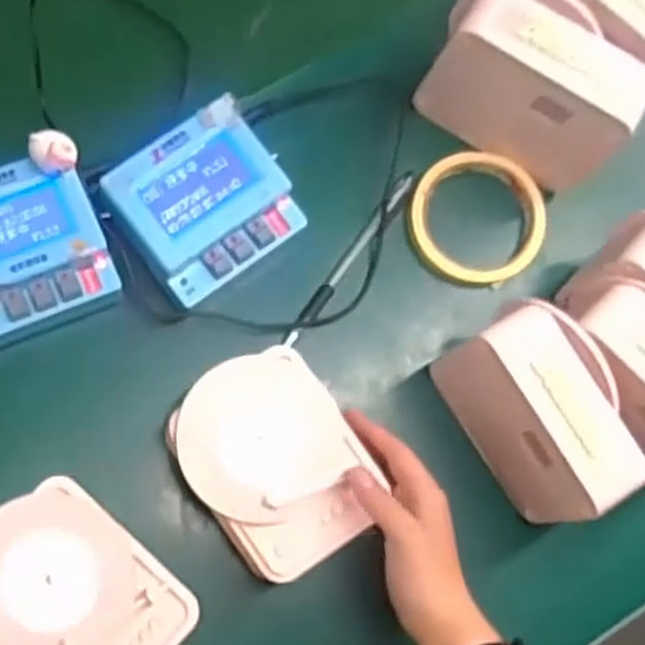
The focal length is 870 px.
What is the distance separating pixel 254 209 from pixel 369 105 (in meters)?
0.131

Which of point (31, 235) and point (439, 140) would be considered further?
point (439, 140)

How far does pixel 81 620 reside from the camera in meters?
0.478

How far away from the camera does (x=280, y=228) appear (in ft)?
1.923

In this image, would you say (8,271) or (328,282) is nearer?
(8,271)

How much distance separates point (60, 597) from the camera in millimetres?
479

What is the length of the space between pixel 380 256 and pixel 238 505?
0.686 ft

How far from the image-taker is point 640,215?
58.4 cm

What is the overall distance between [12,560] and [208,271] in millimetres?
219

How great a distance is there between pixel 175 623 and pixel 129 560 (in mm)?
47

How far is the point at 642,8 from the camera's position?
59.7 centimetres

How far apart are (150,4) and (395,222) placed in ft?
0.792

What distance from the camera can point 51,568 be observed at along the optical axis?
48.4cm

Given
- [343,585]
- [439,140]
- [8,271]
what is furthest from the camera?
[439,140]

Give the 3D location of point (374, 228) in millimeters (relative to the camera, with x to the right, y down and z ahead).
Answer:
(33, -63, 621)

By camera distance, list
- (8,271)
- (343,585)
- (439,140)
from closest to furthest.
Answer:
(8,271)
(343,585)
(439,140)

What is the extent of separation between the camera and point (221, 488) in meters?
0.517

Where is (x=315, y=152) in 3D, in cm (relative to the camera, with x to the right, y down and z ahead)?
(-0.7, -11.6, 62.9)

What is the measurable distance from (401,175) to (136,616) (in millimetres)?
351

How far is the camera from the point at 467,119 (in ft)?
2.081

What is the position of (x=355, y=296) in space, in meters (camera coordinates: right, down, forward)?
(0.021, -0.016, 0.612)

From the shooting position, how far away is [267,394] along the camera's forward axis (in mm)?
537

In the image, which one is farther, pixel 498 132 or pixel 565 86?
pixel 498 132
